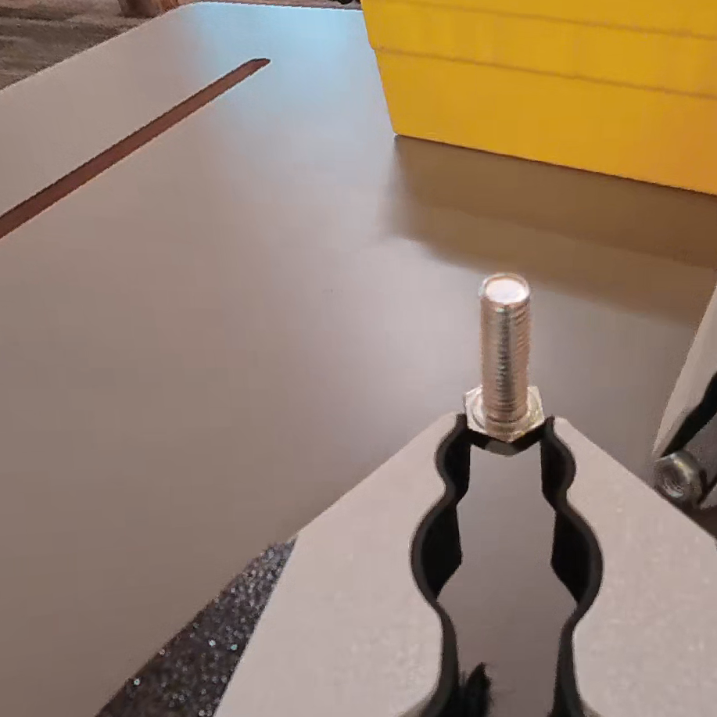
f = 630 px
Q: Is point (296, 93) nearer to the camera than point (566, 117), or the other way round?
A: Point (566, 117) is nearer.
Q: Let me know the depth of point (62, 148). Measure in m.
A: The camera is 0.512 m from point (62, 148).
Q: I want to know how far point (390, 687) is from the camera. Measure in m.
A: Roughly 0.068 m.
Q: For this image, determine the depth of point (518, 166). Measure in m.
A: Looks like 0.414 m.
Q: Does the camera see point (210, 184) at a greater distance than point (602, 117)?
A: Yes.
